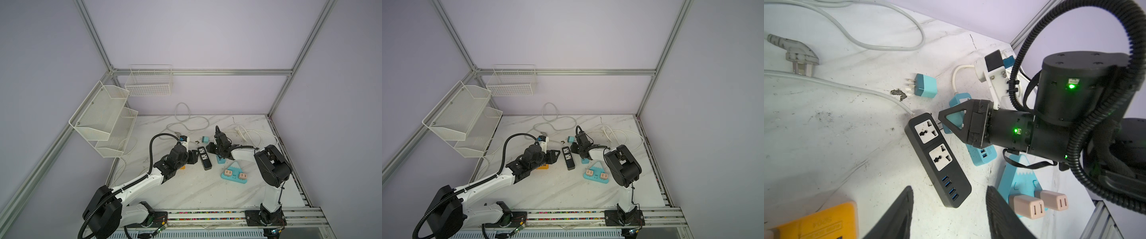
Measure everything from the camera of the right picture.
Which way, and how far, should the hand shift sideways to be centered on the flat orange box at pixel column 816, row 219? 14.4 centimeters left
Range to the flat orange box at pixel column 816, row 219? 14.3 centimeters
